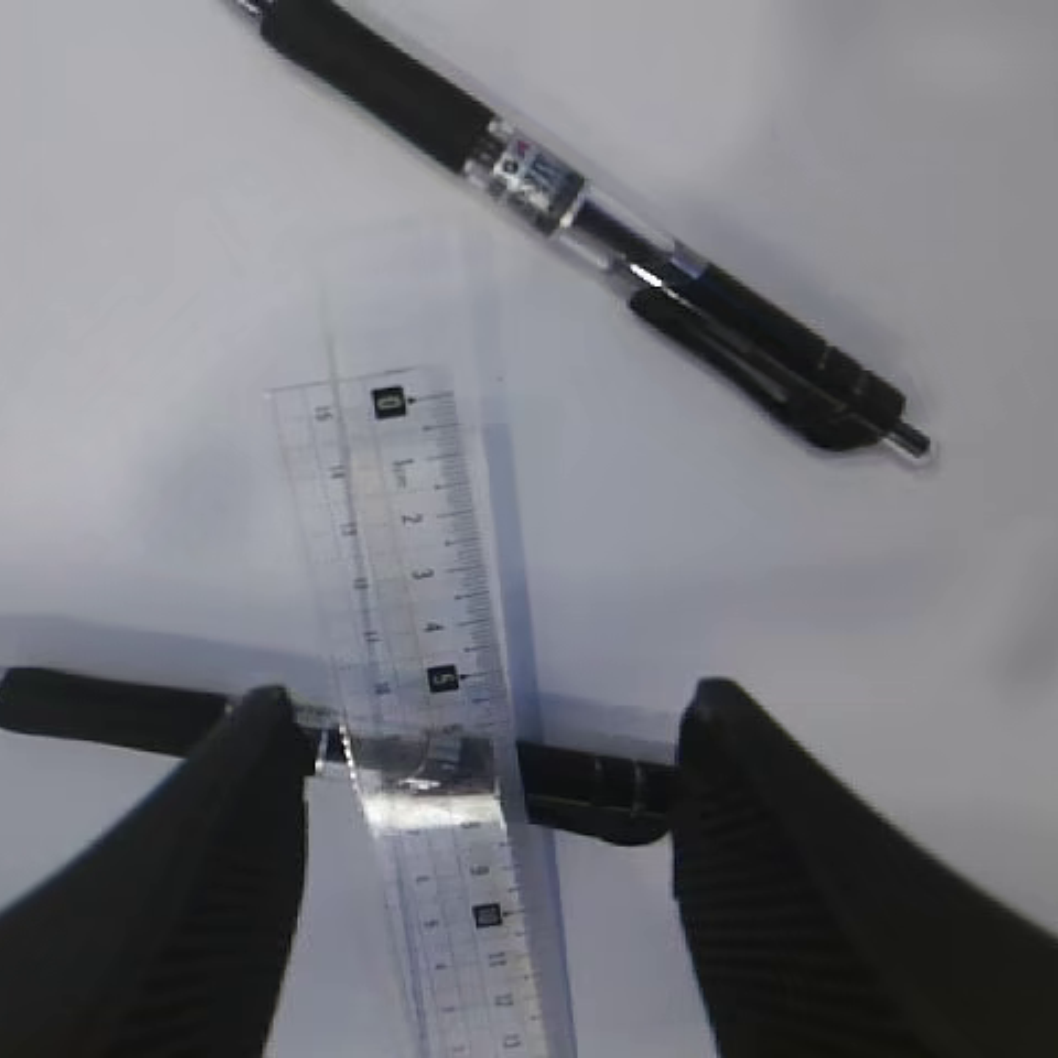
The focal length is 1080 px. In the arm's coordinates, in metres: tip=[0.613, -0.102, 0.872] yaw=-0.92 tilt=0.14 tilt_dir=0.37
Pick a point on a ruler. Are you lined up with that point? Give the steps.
Ruler: at (373, 446)
Where the gripper would land: (462, 534)
Offset right in the picture ~ -0.015 m
Offset up in the picture ~ 0.015 m
Picture right, in the arm's axes = (cos(yaw), sin(yaw)) = (cos(-0.92), sin(-0.92)) = (0.606, -0.796)
Picture up, in the arm's axes = (-sin(yaw), cos(yaw)) = (0.796, 0.606)
Move = offset right * picture right + offset up * picture up = -0.015 * (0.606, -0.796) + 0.015 * (0.796, 0.606) = (0.003, 0.021) m
New position = tip + move = (0.613, -0.102) + (0.003, 0.021) = (0.616, -0.081) m
Distance to move = sqrt(0.003**2 + 0.021**2) = 0.021 m
Lined up (within 0.02 m)? 0.021 >= 0.02, so no
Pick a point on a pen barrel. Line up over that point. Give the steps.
Pen barrel: at (441, 120)
Where the gripper would land: (462, 534)
Offset right in the picture ~ -0.002 m
Offset up in the picture ~ 0.065 m
Picture right, in the arm's axes = (cos(yaw), sin(yaw)) = (cos(-0.92), sin(-0.92)) = (0.606, -0.796)
Picture up, in the arm's axes = (-sin(yaw), cos(yaw)) = (0.796, 0.606)
Move = offset right * picture right + offset up * picture up = -0.002 * (0.606, -0.796) + 0.065 * (0.796, 0.606) = (0.051, 0.041) m
New position = tip + move = (0.613, -0.102) + (0.051, 0.041) = (0.664, -0.061) m
Distance to move = sqrt(0.051**2 + 0.041**2) = 0.065 m
Lined up already (within 0.02 m)? 0.065 >= 0.02, so no
